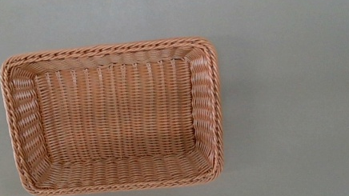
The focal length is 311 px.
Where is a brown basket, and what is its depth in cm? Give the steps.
Location: (112, 48)
Opposite edges: (9, 128), (220, 107)
Apparent span = sqrt((220 - 9)^2 + (128 - 107)^2) = 212 px
Physical span ≈ 34.2 cm
Distance from the camera = focal length * physical span / apparent span = 311 * 34.2 / 212 = 50.2 cm
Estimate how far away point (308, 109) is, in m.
0.550
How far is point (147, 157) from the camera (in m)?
0.568
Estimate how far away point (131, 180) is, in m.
0.527
